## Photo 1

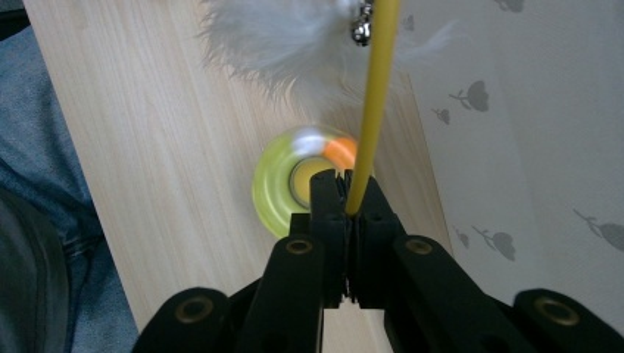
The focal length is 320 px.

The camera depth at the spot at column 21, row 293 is 24.2 centimeters.
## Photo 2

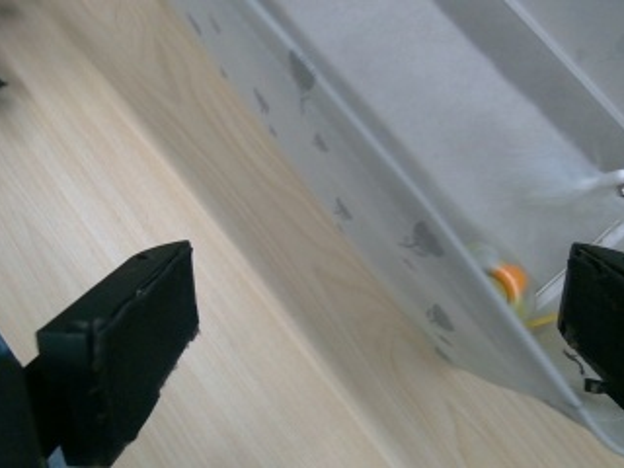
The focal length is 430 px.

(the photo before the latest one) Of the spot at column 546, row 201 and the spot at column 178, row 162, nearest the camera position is the spot at column 546, row 201.
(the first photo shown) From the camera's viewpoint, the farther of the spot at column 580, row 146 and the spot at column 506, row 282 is the spot at column 506, row 282.
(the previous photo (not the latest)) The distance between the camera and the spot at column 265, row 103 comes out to 26.8 centimeters.
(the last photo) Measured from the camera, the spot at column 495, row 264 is 35.7 centimeters away.
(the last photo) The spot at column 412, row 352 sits 35.4 centimeters from the camera.
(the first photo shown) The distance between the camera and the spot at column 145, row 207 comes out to 26.2 centimeters.
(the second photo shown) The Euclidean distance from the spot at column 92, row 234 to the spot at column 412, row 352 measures 29.4 centimeters.
